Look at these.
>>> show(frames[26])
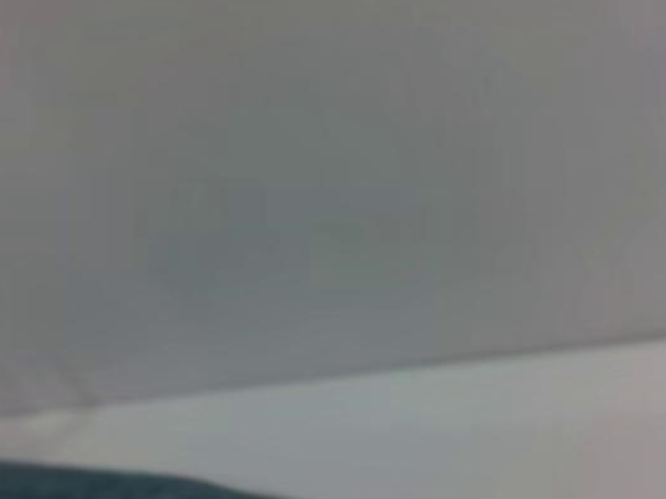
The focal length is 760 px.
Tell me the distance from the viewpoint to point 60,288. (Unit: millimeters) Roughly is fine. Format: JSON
{"answer_mm": 460}
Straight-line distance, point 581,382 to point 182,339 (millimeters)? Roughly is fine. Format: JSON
{"answer_mm": 225}
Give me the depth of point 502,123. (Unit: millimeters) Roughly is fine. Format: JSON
{"answer_mm": 314}
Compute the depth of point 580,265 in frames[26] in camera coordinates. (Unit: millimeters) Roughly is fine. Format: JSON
{"answer_mm": 340}
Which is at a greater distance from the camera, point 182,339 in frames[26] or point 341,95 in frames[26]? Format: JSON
{"answer": "point 182,339 in frames[26]"}
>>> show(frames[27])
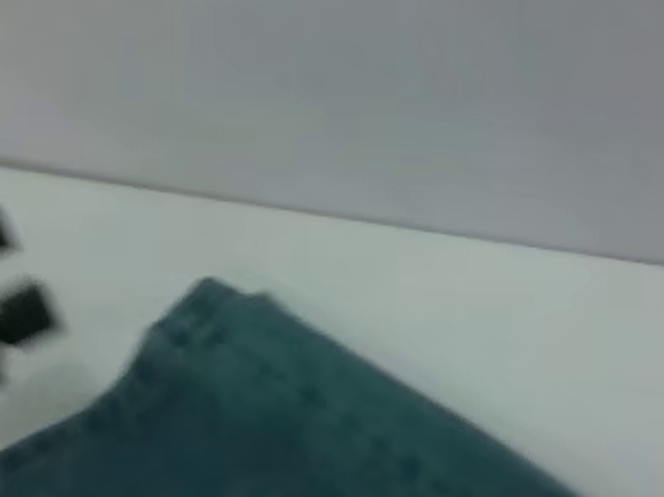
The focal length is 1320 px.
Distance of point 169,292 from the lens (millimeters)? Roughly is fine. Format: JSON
{"answer_mm": 616}
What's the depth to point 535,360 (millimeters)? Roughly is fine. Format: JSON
{"answer_mm": 496}
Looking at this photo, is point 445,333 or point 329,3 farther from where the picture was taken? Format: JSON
{"answer": "point 445,333"}
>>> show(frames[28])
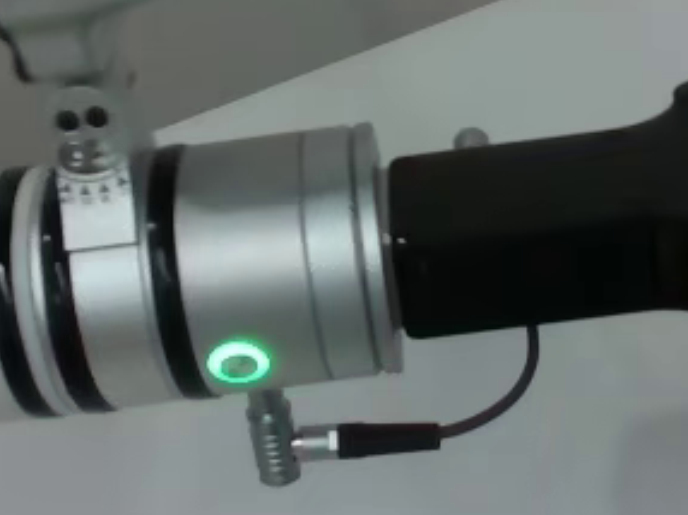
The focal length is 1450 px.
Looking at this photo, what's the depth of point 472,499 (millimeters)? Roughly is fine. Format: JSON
{"answer_mm": 502}
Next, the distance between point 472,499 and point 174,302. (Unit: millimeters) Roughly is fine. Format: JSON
{"answer_mm": 242}
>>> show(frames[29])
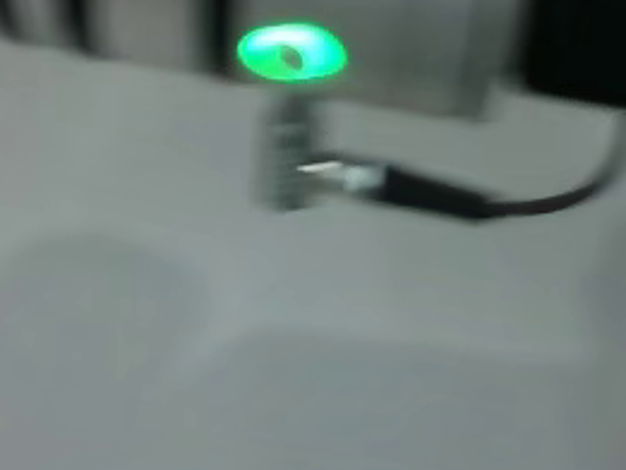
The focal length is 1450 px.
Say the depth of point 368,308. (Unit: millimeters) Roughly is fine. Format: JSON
{"answer_mm": 411}
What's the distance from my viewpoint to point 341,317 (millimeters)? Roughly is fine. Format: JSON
{"answer_mm": 409}
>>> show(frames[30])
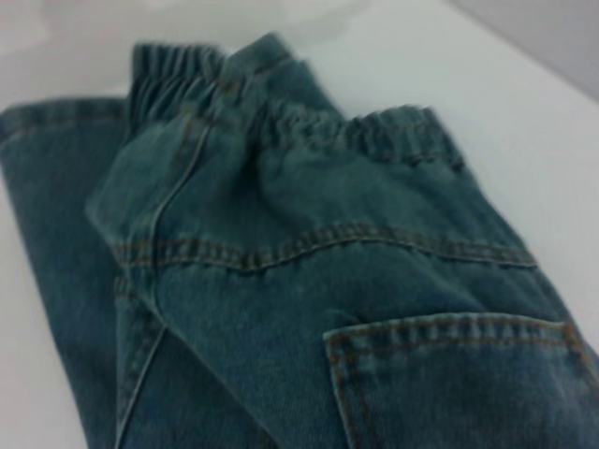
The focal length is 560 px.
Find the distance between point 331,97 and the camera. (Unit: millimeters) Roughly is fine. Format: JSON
{"answer_mm": 335}
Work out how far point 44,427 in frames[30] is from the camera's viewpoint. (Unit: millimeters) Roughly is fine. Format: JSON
{"answer_mm": 252}
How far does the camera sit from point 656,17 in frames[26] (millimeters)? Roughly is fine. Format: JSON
{"answer_mm": 275}
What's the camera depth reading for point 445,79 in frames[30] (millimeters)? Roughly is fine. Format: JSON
{"answer_mm": 339}
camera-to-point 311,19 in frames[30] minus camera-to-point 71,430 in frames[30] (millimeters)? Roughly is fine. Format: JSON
{"answer_mm": 117}
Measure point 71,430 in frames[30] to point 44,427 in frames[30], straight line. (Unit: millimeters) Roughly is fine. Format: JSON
{"answer_mm": 12}
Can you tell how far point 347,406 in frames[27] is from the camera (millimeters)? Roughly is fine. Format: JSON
{"answer_mm": 507}
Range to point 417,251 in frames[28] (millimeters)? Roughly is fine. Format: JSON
{"answer_mm": 284}
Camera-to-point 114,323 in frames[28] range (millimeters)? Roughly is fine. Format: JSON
{"answer_mm": 286}
